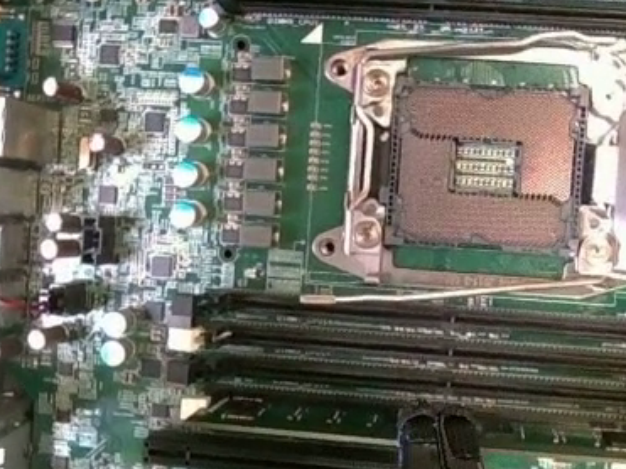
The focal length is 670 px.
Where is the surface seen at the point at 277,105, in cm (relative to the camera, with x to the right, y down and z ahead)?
(-1.0, -4.0, 20.6)

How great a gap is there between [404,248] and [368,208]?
0.055ft

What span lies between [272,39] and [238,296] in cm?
8.2

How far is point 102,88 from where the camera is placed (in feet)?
0.733

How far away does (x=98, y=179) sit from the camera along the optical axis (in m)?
0.224

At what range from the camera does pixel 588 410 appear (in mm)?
193

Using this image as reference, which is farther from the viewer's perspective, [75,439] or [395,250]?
[75,439]

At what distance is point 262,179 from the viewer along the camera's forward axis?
20.8 cm

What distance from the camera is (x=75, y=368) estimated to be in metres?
0.227

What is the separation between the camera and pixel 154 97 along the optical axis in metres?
0.220

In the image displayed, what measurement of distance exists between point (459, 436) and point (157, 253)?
0.405 feet

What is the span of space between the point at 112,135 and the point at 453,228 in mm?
111

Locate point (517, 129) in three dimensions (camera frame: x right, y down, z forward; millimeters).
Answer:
(62, -32, 198)

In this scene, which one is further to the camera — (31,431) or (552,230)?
(31,431)

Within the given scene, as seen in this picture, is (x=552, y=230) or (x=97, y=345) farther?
(x=97, y=345)

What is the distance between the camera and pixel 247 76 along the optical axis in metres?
0.213

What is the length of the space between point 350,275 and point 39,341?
9.8cm

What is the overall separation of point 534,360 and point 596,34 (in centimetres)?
10.1

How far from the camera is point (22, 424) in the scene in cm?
22.6

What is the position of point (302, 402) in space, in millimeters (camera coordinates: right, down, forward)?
(-3, 52, 207)

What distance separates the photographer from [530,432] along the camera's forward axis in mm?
192
